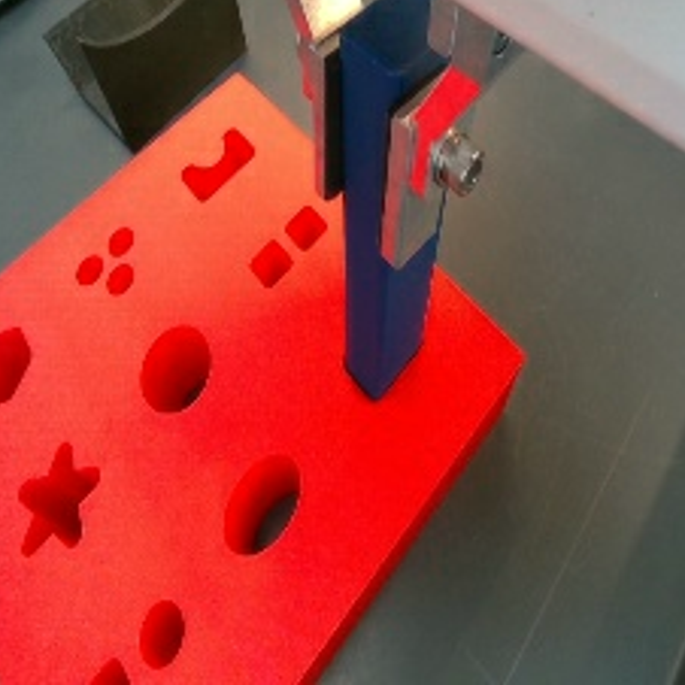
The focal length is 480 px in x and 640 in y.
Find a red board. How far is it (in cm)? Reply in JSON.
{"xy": [162, 371], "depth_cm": 24.7}
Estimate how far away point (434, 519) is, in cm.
24.1
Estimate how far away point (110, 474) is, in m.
0.214
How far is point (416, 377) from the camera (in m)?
0.220
